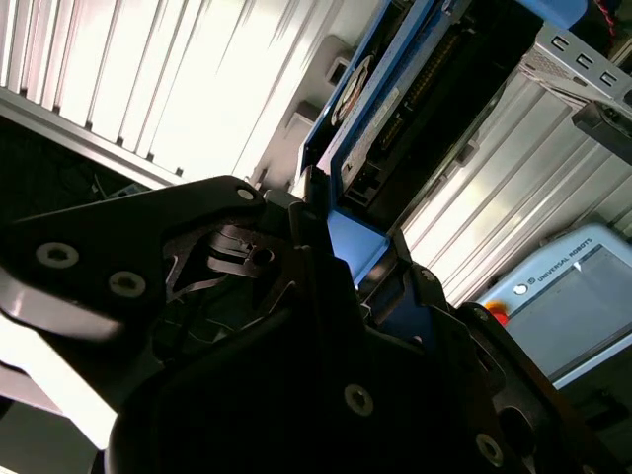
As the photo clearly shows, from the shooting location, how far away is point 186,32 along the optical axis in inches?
16.49

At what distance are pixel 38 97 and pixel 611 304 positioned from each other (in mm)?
793

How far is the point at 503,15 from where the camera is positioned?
0.362ft

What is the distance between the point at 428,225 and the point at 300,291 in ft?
1.513

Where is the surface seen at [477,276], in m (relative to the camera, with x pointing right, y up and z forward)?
(0.235, -0.060, 0.561)

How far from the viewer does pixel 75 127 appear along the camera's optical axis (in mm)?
477

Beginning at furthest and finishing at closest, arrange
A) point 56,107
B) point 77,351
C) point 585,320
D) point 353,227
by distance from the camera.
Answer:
point 585,320 → point 56,107 → point 353,227 → point 77,351

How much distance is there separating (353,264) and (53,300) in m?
0.095

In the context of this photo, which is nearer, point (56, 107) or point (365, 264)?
point (365, 264)

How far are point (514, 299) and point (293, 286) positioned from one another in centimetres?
52.8

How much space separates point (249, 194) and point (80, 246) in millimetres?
49

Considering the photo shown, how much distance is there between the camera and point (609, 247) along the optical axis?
1.593ft

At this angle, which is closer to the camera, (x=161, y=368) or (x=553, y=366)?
(x=161, y=368)

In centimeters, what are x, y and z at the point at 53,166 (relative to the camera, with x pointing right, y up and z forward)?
(-94.7, 25.0, 140.4)

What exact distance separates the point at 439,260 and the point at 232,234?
1.607ft

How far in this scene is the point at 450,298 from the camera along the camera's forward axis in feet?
1.909

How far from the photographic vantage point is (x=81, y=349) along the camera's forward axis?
6.5 cm

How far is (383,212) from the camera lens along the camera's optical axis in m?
0.137

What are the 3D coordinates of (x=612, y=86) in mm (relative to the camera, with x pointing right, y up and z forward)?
(203, 101, 263)

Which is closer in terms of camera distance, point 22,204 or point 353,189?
point 353,189

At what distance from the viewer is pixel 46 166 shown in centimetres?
140.5

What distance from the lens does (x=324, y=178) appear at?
0.502 feet

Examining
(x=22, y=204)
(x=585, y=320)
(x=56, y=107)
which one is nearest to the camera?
(x=56, y=107)
